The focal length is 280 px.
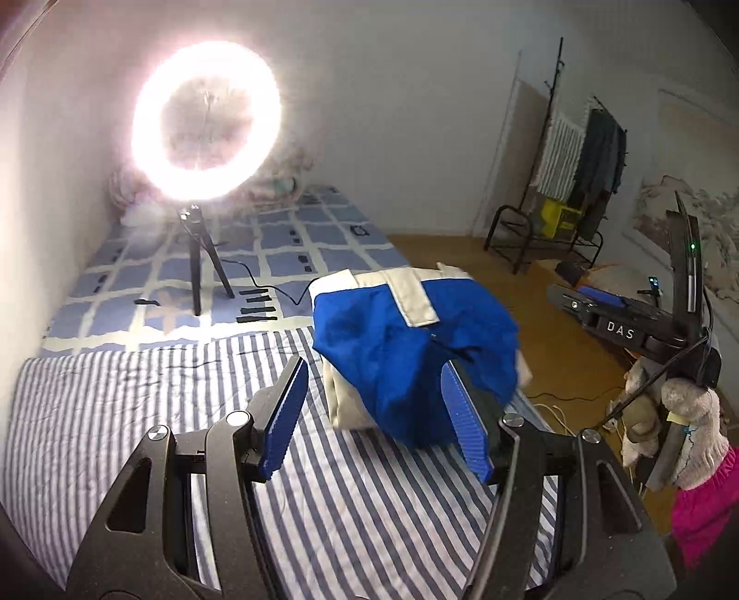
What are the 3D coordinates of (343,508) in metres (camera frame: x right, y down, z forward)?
(-0.032, 0.255, 0.263)

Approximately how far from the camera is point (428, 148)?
163.7 centimetres

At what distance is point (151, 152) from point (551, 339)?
1661mm

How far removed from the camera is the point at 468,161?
180.6 cm

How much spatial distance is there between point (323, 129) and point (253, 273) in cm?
106.0

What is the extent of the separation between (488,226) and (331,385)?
2261 mm

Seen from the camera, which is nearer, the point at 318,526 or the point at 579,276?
the point at 318,526

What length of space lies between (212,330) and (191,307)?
3.61 inches

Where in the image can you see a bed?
[138,415]

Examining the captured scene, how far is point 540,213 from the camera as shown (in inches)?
73.83

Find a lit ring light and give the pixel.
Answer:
(205, 120)

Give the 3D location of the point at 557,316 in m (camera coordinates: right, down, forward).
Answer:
(1.125, 0.142, 1.429)

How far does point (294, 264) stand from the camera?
2.326 ft

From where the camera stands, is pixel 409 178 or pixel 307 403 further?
pixel 409 178

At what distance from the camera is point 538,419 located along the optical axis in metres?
0.412

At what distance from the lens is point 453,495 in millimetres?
288

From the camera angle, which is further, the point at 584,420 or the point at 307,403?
the point at 584,420

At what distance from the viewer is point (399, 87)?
1311mm

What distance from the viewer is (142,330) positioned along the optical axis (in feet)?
1.344
